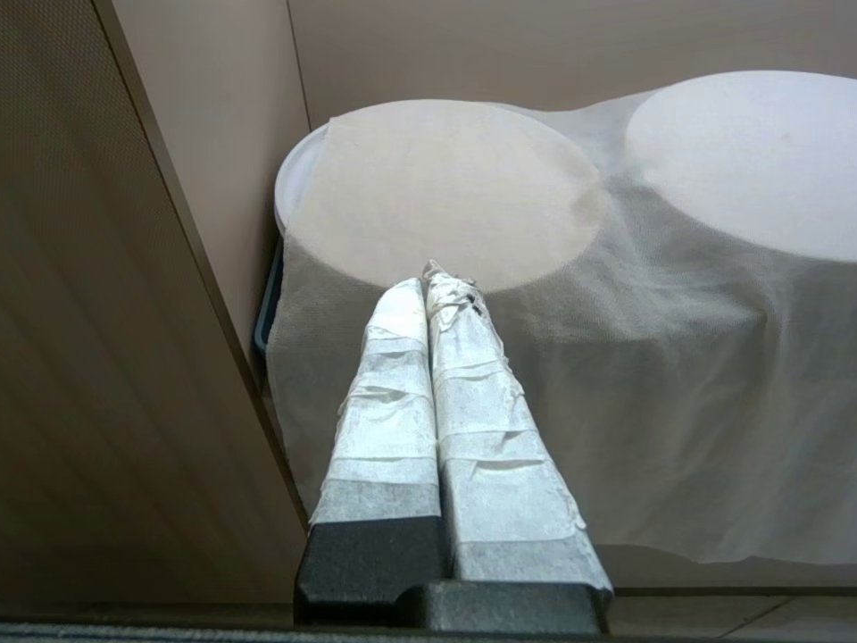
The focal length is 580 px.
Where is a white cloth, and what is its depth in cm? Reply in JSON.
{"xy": [697, 376], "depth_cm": 37.1}
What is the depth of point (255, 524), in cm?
51.8
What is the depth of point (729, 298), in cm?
35.8
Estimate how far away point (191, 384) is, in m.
0.369
